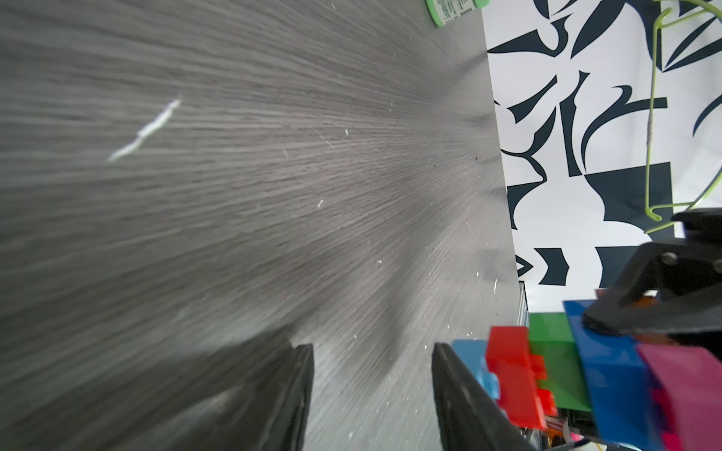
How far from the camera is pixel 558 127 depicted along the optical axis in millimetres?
558

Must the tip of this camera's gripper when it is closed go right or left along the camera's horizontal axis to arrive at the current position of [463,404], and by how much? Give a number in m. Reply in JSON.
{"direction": "right", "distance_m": 0.029}

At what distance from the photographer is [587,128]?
21.03 inches

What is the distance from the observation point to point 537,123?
0.578m

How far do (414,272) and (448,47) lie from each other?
297mm

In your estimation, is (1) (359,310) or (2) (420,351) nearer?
(1) (359,310)

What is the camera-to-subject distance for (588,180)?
55.2cm

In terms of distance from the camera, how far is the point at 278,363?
8.8 centimetres

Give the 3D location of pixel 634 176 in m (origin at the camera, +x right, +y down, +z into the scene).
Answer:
(0.551, -0.082, 0.512)

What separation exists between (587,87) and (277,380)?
726mm

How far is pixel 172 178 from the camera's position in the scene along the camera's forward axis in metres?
0.067

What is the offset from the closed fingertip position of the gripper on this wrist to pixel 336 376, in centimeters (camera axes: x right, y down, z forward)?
(-1.2, 1.4, 1.5)

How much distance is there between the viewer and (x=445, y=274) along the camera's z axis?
0.751 ft

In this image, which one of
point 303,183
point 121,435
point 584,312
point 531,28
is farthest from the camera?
point 531,28

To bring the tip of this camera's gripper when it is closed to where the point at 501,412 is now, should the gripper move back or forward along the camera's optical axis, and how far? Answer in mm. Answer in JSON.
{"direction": "back", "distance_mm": 28}

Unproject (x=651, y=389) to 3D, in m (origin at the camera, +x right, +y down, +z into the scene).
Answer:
(0.106, 0.059, 0.093)

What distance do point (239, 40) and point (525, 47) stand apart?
0.689 meters

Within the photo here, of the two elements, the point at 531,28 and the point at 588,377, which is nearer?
the point at 588,377

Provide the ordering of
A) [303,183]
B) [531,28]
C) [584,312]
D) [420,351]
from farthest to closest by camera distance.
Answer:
[531,28]
[420,351]
[584,312]
[303,183]

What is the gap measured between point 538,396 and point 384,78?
7.28 inches

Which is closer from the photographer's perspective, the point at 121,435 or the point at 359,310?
the point at 121,435

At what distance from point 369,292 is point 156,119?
108 mm

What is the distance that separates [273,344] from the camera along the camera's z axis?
0.087 metres

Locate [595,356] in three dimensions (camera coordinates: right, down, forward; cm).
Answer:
(9.5, 5.3, 10.4)

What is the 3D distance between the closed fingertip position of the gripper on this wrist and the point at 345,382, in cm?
2.9

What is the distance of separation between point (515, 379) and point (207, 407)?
122 millimetres

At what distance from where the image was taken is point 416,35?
0.228m
